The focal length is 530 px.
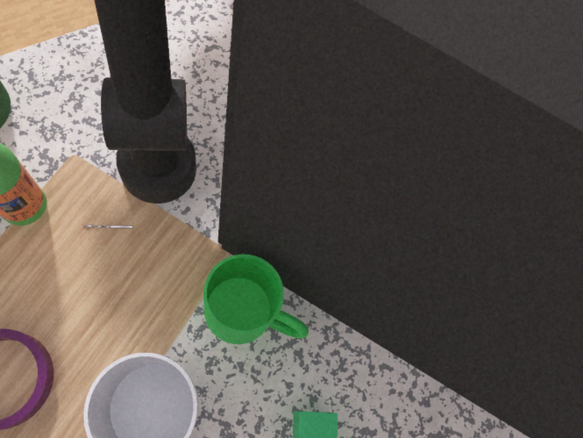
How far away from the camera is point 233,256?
19.35 inches

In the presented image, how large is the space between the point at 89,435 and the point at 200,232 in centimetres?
24.4

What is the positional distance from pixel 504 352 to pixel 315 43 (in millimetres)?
293

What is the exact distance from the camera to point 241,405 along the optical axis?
1.762 ft

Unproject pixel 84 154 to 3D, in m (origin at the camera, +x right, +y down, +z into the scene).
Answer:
(-0.237, -0.074, 0.599)

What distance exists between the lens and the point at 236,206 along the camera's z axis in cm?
44.6

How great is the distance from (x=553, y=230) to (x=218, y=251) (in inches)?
15.57

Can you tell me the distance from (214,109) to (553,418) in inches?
18.98

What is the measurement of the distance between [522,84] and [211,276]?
34.7 cm

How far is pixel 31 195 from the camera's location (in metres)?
0.527

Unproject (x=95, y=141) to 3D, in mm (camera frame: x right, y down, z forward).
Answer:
(-226, -89, 606)

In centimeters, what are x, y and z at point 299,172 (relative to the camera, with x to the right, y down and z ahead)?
(0.5, -2.9, 33.2)

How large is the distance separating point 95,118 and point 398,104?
480 mm

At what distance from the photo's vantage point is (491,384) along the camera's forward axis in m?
0.486

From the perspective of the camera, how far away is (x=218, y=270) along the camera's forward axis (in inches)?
19.78

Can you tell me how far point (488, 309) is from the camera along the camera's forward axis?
0.354 m

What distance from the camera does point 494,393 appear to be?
0.505 meters

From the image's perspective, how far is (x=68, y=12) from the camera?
1.429m
